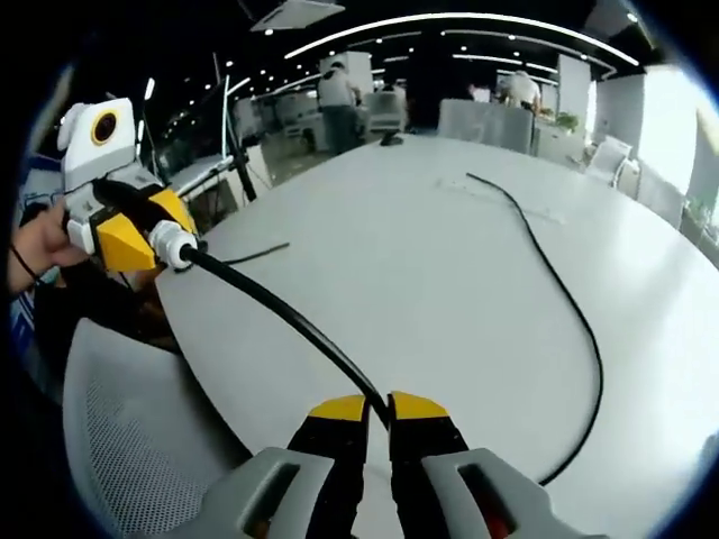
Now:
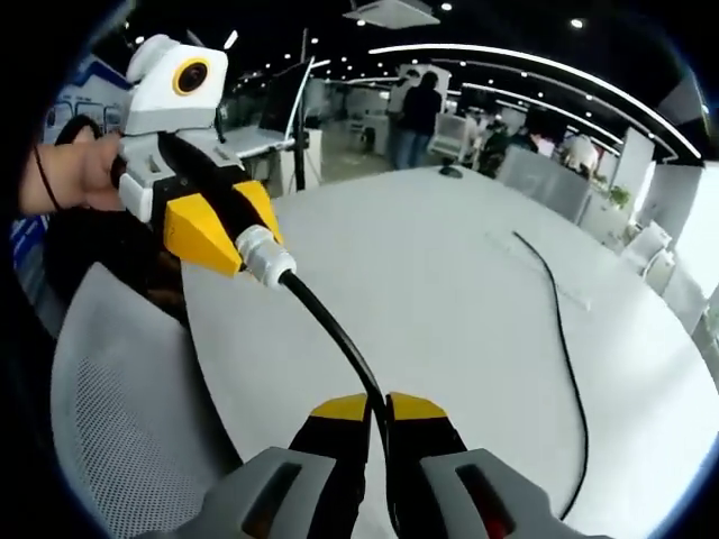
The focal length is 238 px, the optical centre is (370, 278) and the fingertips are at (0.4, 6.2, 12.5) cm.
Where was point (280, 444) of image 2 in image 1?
[279, 444]
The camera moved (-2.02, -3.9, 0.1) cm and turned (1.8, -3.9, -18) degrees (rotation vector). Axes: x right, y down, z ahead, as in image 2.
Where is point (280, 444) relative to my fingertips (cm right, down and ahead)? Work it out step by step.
Same point in image 1: (279, 444)
Lens distortion: too large to triangulate
Depth by eye ≈ 17.9 cm
Right of the camera ≈ -8.8 cm
Down from the camera ≈ 16.2 cm
From the fingertips = (right, down, depth) − fingertips = (-8.8, 16.2, 17.9) − (0.4, 6.2, 12.5) = (-9.2, 10.0, 5.4) cm
Between the fingers? no
